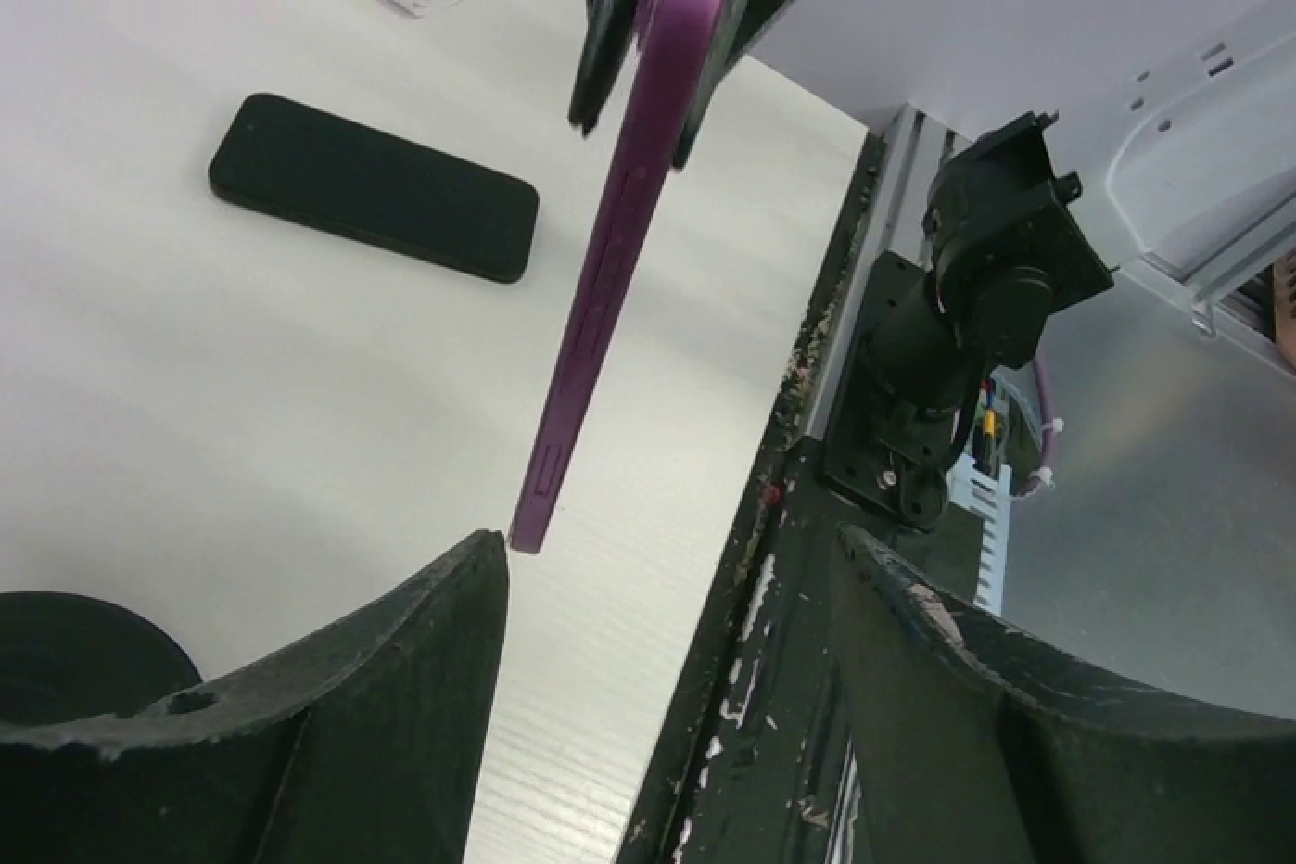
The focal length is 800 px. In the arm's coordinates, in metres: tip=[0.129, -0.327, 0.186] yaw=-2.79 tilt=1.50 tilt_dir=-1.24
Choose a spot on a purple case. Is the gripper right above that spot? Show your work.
Purple case: pixel (623, 221)
Spot straight below the gripper: (500, 766)
Offset right in the picture: about -0.025 m, after correcting for the viewing angle (in raw pixels, the point is right of the landing spot)
Offset up in the picture: about 0.023 m
Picture right, in the arm's axes = (cos(yaw), sin(yaw)) = (cos(-2.79), sin(-2.79)) = (-0.939, -0.344)
Picture up, in the arm's axes = (-sin(yaw), cos(yaw)) = (0.344, -0.939)
Move = offset right * picture right + offset up * picture up = -0.025 * (-0.939, -0.344) + 0.023 * (0.344, -0.939) = (0.031, -0.013) m
Goal = tip + move = (0.129, -0.327) + (0.031, -0.013) = (0.160, -0.340) m
Length of the move = sqrt(0.031^2 + (-0.013)^2) = 0.034 m
Lined up (within 0.02 m)? 0.034 >= 0.02, so no
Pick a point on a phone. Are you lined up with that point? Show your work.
Phone: pixel (308, 167)
Spot straight below the gripper: (500, 766)
Offset right in the picture: about -0.127 m
Offset up in the picture: about 0.258 m
Picture right, in the arm's axes = (cos(yaw), sin(yaw)) = (cos(-2.79), sin(-2.79)) = (-0.939, -0.344)
Picture up, in the arm's axes = (-sin(yaw), cos(yaw)) = (0.344, -0.939)
Move = offset right * picture right + offset up * picture up = -0.127 * (-0.939, -0.344) + 0.258 * (0.344, -0.939) = (0.208, -0.199) m
Goal = tip + move = (0.129, -0.327) + (0.208, -0.199) = (0.337, -0.526) m
Length of the move = sqrt(0.208^2 + (-0.199)^2) = 0.288 m
Lined up (within 0.02 m)? 0.288 >= 0.02, so no
